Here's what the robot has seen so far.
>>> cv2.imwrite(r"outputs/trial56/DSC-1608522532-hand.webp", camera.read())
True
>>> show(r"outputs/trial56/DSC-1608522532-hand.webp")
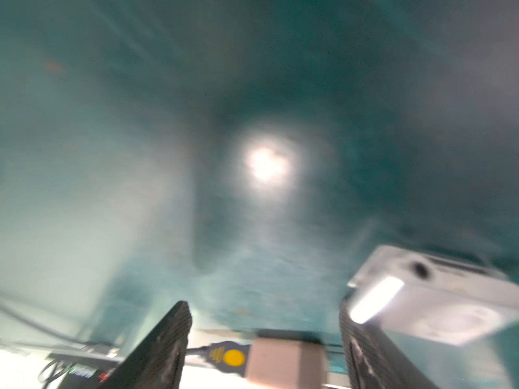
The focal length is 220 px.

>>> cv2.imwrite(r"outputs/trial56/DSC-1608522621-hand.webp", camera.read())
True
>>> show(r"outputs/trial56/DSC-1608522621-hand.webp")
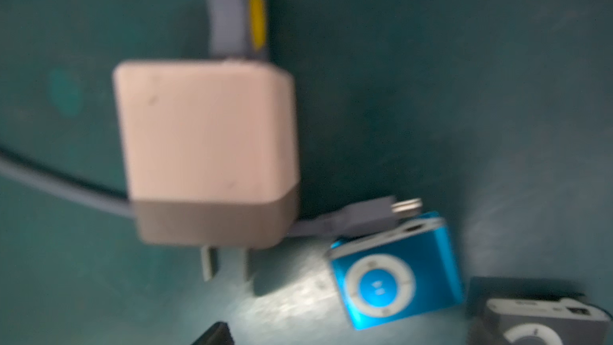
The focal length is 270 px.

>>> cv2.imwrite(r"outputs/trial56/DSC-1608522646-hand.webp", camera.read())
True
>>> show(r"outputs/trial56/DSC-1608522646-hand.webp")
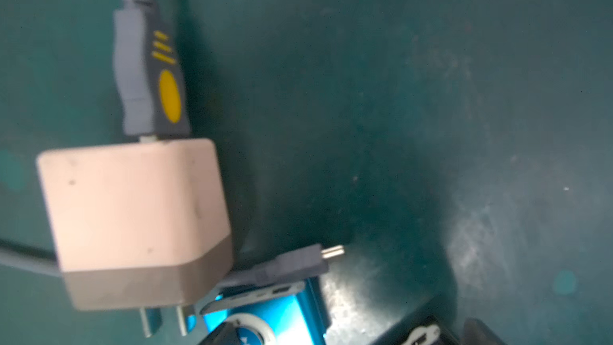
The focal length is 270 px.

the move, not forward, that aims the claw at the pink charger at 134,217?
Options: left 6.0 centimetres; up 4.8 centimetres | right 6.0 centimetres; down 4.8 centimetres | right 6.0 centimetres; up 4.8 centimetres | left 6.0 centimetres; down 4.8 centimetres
left 6.0 centimetres; up 4.8 centimetres
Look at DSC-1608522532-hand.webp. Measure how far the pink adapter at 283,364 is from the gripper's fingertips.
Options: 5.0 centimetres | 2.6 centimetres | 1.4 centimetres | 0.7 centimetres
5.0 centimetres
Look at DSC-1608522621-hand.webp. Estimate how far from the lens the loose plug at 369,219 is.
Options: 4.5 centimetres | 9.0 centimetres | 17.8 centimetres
9.0 centimetres
